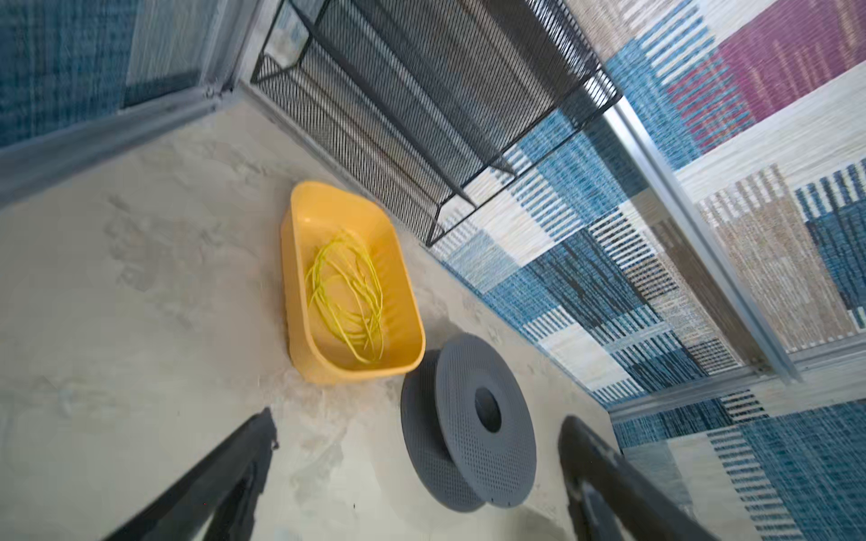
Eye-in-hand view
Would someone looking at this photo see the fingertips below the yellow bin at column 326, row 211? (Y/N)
Y.
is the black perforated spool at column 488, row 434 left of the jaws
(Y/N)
N
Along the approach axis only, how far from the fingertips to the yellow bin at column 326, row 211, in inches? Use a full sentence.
Projected onto the approach axis, the distance from the fingertips to the yellow bin at column 326, row 211 comes to 14.4 inches.
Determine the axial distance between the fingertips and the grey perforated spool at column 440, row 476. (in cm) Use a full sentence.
Looking down the gripper's axis, the fingertips are behind the grey perforated spool at column 440, row 476 by 16.6 centimeters.
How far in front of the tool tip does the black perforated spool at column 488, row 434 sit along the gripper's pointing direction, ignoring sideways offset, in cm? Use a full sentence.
Ignoring sideways offset, the black perforated spool at column 488, row 434 is ahead of the fingertips along the approach axis by 18.8 centimeters.
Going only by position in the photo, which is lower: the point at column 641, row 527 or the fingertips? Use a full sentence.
In the photo, the point at column 641, row 527 appears lower than the fingertips.
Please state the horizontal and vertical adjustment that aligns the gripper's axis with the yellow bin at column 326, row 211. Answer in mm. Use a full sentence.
To line the gripper up with the yellow bin at column 326, row 211 in its own frame, it should move 125 millimeters to the left and 49 millimeters down.
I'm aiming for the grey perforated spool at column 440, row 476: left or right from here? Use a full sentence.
To reach the grey perforated spool at column 440, row 476, the hand has to go right.
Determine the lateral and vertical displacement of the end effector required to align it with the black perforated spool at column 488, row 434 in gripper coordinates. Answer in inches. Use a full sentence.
Aligning the claw with the black perforated spool at column 488, row 434 in the gripper frame takes 3.8 inches to the right and 10.5 inches down.
